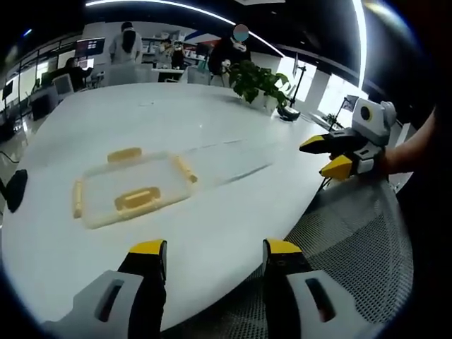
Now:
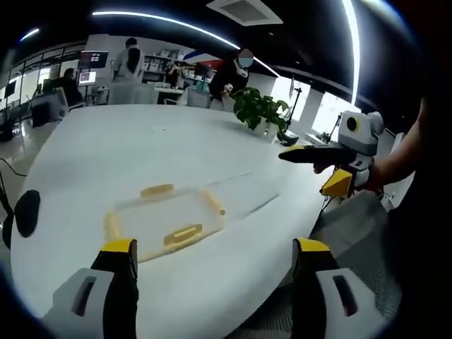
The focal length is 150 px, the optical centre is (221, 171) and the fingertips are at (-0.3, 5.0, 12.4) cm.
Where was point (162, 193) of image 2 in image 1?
[130, 159]
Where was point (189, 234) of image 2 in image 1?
[144, 199]
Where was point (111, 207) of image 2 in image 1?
[81, 174]
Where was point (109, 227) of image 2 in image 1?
[75, 194]
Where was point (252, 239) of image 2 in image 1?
[225, 211]
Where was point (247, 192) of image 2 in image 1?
[230, 160]
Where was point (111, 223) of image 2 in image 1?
[77, 190]
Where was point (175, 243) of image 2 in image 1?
[129, 208]
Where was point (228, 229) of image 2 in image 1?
[198, 197]
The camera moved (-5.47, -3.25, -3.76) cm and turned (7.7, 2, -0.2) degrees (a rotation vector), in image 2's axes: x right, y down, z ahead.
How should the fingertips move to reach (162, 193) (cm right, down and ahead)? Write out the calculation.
Match in image 1: (130, 159)
Lens distortion: too large to triangulate
Depth by eye: about 25.2 cm
Right of the camera: about -10.5 cm
Down from the camera: about 4.1 cm
Offset = (right, down, depth) - fingertips = (-10.5, 4.1, 25.2) - (-0.3, 5.0, 12.4) = (-10.2, -0.9, 12.8) cm
Is that point where the fingertips would close? no
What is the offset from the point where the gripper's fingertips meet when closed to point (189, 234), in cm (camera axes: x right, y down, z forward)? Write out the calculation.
Match in image 1: (144, 199)
Lens distortion: too large to triangulate
Depth by eye: about 18.8 cm
Right of the camera: about -4.3 cm
Down from the camera: about 8.7 cm
Offset = (right, down, depth) - fingertips = (-4.3, 8.7, 18.8) - (-0.3, 5.0, 12.4) = (-4.0, 3.7, 6.4) cm
Is that point where the fingertips would close? no
